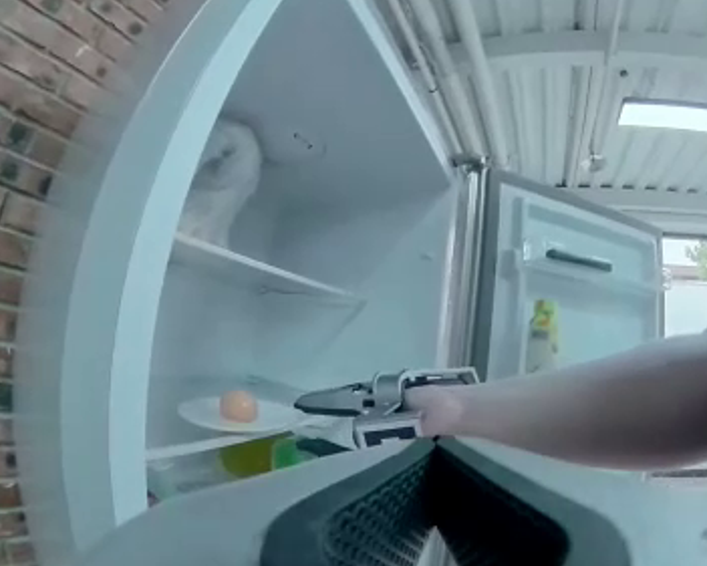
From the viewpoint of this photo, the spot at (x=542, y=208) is 47.2 centimeters away.
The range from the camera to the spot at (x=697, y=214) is 170.1 centimeters.
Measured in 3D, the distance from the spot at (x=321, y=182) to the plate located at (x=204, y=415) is 42.5 centimeters.
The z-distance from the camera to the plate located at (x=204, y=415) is 37.4 centimeters.
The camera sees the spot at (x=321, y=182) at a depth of 57.2 centimeters.
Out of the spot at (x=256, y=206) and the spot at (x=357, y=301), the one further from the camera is the spot at (x=256, y=206).
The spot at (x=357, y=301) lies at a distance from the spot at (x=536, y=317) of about 31.9 centimeters.
